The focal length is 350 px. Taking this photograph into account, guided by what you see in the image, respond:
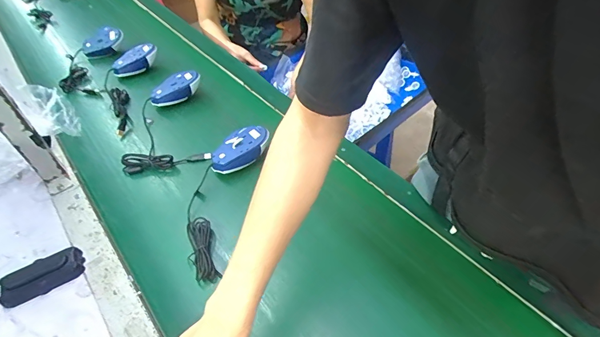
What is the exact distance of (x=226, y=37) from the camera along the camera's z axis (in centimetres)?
123.9

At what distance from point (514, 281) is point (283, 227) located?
367 millimetres

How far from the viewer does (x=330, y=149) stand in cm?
39.0

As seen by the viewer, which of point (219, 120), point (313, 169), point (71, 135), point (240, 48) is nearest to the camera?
point (313, 169)

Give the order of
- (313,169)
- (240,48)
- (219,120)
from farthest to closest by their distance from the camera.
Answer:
(240,48), (219,120), (313,169)

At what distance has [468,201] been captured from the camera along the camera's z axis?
16.10 inches

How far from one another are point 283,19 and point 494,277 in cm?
106.0

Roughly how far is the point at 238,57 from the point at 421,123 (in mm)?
1100

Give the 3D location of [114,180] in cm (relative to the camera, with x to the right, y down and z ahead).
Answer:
(-35.0, 2.2, 65.4)

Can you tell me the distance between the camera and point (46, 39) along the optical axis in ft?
3.458

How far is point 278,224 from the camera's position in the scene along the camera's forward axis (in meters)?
0.367

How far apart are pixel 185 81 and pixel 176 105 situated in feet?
0.184

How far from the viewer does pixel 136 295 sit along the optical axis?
1.631ft

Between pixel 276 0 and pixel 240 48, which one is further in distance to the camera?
pixel 276 0

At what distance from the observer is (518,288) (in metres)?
0.496

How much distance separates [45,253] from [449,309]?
0.626 m

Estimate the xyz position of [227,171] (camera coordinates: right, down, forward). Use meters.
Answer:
(-0.130, 0.006, 0.626)

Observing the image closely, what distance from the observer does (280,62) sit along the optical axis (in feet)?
3.766

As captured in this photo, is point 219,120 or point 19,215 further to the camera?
point 219,120

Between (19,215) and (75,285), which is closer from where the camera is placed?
(75,285)

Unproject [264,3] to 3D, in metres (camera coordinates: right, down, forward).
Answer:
(-0.112, -0.520, 1.093)

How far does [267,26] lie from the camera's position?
1215 millimetres

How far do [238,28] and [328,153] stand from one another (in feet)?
3.161
